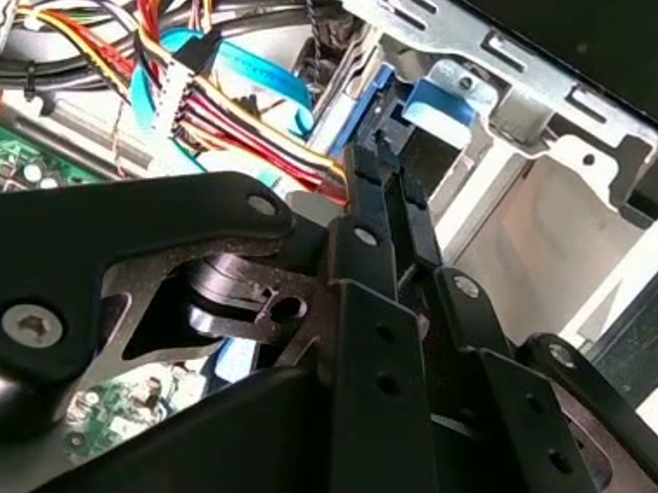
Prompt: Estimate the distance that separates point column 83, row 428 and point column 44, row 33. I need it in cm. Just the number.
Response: 21.0

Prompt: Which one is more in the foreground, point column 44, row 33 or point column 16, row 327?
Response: point column 16, row 327

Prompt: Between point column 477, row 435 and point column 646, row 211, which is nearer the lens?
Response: point column 477, row 435

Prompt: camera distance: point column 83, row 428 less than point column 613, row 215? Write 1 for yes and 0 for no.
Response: 0

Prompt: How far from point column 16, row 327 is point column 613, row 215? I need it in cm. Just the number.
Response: 17.5

